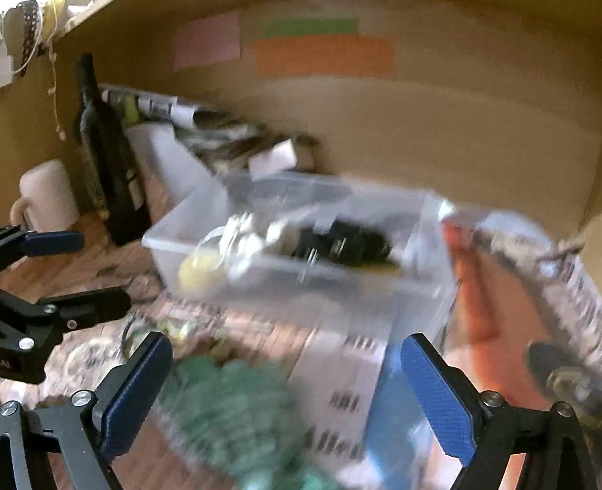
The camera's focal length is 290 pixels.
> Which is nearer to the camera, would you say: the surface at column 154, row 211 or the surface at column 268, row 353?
the surface at column 268, row 353
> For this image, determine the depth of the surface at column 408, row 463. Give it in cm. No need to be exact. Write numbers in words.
fourteen centimetres
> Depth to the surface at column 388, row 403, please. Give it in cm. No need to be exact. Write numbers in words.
eighteen centimetres
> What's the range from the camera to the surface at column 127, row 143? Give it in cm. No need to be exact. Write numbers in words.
thirty-three centimetres
